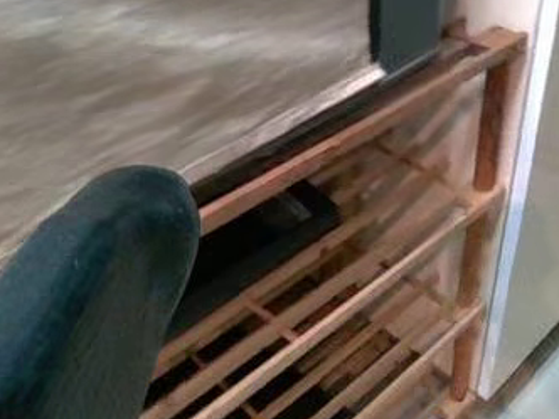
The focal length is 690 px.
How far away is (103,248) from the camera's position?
7.6 centimetres

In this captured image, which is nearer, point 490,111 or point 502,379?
point 490,111

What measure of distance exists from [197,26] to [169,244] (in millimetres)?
284

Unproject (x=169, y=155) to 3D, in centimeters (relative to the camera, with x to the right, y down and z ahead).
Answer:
(-6.0, -3.0, 38.5)

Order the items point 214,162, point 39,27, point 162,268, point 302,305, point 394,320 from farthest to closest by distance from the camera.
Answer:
point 394,320 > point 302,305 > point 214,162 > point 39,27 > point 162,268

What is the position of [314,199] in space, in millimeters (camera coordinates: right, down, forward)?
(36, -10, 687)

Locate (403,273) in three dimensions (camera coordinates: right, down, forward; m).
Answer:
(0.124, 0.063, 0.681)

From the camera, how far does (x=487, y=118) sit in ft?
2.238

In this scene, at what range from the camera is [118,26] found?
32.5 cm

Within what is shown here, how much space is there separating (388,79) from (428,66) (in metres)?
0.079

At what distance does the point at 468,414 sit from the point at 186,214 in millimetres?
982

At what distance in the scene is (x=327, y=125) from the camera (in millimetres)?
516

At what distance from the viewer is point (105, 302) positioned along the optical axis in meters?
0.075

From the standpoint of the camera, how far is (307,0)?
407 millimetres

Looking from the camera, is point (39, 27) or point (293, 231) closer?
point (39, 27)

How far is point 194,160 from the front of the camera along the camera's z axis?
0.400 meters

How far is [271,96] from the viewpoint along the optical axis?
42.4 centimetres

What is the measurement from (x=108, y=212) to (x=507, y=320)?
0.858 metres

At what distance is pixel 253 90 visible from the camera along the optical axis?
0.410 m

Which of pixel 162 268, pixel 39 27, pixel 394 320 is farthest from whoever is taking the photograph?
pixel 394 320

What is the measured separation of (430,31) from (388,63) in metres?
0.059

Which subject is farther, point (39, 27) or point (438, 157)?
point (438, 157)

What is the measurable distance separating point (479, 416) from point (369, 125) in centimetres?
63.4
